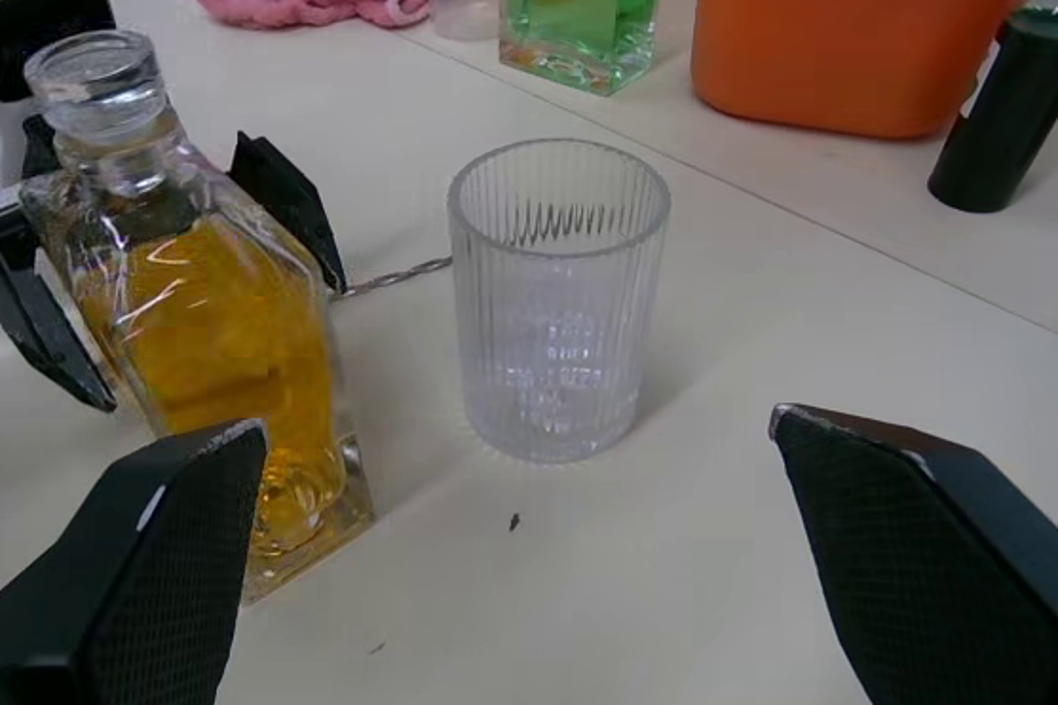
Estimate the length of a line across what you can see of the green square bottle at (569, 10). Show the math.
True size ≈ 9.5 cm
Endpoints: (501, 8), (653, 14)
Size in the image = sqrt((653 - 501)^2 + (14 - 8)^2) = 152 px
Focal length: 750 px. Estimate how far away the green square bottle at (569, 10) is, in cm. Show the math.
Depth = focal length * true size / size in the image = 750 * 9.5 / 152 = 46.9 cm
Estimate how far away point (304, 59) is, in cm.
52.3
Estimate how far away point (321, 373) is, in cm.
19.8
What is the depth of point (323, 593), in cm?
24.0
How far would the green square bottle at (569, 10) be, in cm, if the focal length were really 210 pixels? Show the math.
Depth = focal length * true size / size in the image = 210 * 9.5 / 152 = 13.1 cm
